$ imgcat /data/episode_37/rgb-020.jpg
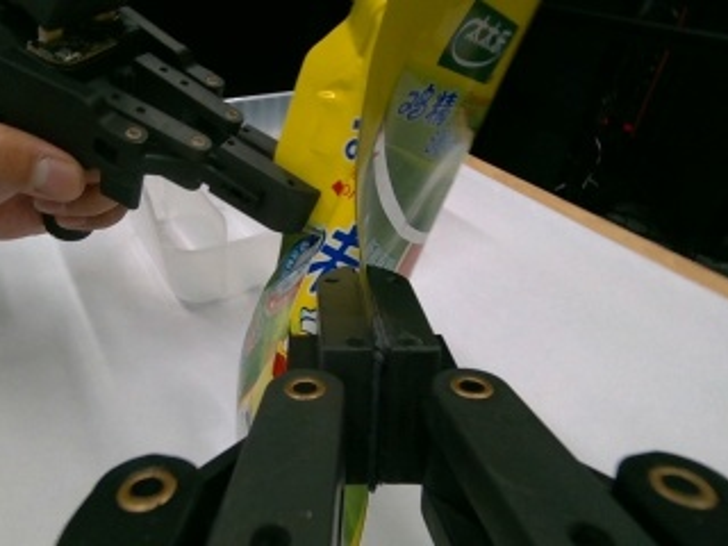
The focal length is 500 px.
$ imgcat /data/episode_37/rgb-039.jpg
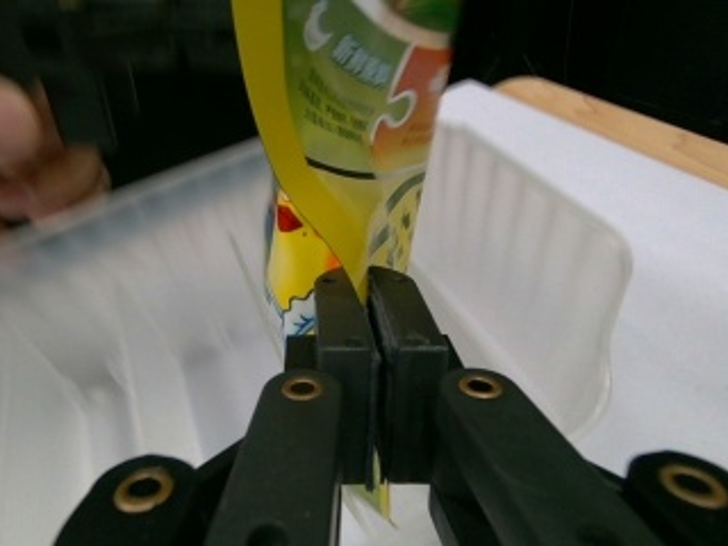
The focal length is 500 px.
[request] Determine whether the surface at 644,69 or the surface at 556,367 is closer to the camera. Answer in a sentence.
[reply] Of the surface at 644,69 and the surface at 556,367, the shallower in depth is the surface at 556,367.
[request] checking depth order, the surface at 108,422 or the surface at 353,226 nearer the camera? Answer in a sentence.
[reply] For the surface at 108,422 versus the surface at 353,226, closer to the camera is the surface at 353,226.
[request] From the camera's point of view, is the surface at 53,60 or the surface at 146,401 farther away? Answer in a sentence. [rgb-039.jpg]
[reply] Of the surface at 146,401 and the surface at 53,60, the one sitting further away is the surface at 146,401.
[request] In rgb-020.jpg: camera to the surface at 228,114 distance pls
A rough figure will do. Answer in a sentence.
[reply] The surface at 228,114 has a depth from the camera of 19 centimeters.
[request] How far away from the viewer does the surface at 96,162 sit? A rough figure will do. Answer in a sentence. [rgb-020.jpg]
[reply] The picture puts the surface at 96,162 at a depth of 18 centimeters.
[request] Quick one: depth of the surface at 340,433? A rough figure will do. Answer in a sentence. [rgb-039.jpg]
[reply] The camera sees the surface at 340,433 at a depth of 6 centimeters.
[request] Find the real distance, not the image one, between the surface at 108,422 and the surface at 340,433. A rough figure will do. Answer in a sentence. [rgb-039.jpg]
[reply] The Euclidean distance from the surface at 108,422 to the surface at 340,433 measures 19 centimeters.
